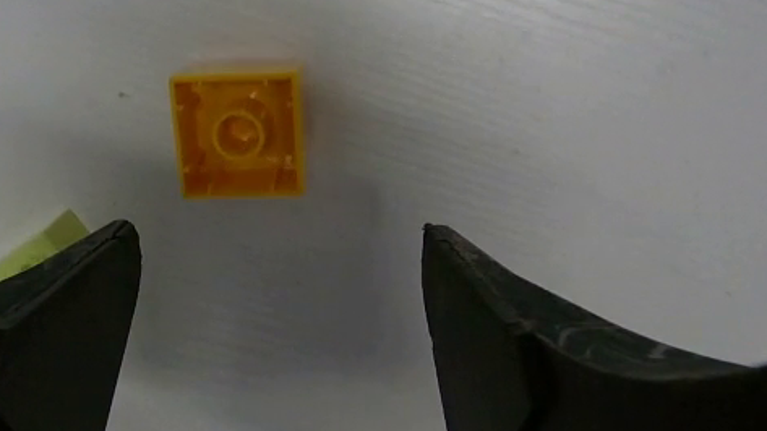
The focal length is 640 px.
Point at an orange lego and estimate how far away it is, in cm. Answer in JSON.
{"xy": [235, 115], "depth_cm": 15.9}
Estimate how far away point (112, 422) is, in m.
0.215
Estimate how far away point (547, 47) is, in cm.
16.9
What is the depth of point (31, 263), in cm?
17.5
